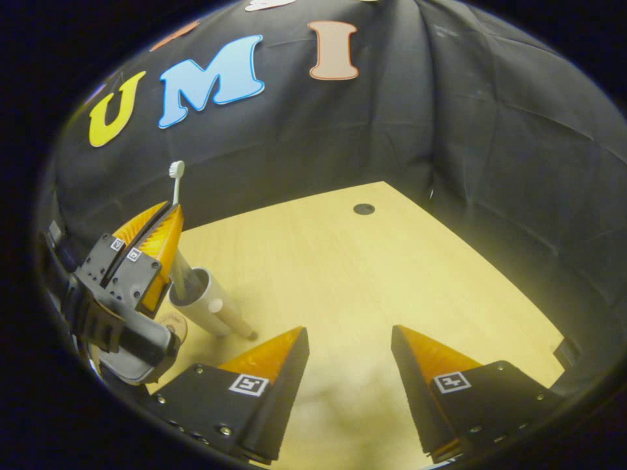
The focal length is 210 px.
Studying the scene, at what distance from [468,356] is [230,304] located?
34.0 centimetres

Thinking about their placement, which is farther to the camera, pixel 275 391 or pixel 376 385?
pixel 376 385

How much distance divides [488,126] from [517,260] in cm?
42.8

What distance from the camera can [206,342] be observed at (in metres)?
0.25

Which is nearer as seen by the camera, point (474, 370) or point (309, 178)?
point (474, 370)

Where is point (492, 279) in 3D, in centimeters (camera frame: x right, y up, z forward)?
(30.1, -8.7, 25.1)

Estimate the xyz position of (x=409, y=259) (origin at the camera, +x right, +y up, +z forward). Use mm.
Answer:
(167, -49, 334)

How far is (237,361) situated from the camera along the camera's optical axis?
0.09 metres

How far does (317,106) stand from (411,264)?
0.54 m

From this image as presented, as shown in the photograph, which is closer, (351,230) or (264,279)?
(264,279)

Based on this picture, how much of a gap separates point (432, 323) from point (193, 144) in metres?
0.72

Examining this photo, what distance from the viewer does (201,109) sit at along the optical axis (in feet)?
1.39

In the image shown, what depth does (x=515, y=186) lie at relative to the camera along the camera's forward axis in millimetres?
325

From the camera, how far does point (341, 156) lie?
61.3 cm

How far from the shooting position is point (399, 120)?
53.2cm

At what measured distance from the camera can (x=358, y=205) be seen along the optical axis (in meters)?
0.52

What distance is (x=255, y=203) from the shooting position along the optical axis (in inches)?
25.23
